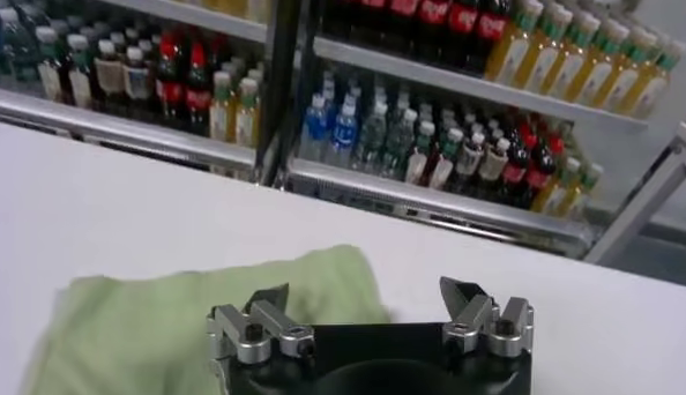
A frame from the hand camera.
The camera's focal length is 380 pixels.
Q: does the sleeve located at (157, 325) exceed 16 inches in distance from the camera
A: No
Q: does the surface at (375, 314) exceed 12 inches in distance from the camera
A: No
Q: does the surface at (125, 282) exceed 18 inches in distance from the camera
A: No
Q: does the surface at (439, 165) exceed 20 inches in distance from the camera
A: Yes
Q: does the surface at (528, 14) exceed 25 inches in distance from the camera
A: Yes
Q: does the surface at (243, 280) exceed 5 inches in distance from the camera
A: Yes
